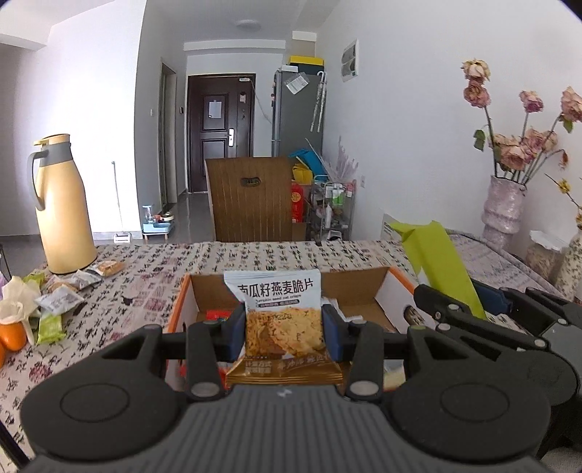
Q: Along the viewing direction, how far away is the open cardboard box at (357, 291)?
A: 0.44 m.
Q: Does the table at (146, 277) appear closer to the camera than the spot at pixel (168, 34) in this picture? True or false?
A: True.
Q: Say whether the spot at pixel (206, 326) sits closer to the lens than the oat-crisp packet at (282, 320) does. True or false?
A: True.
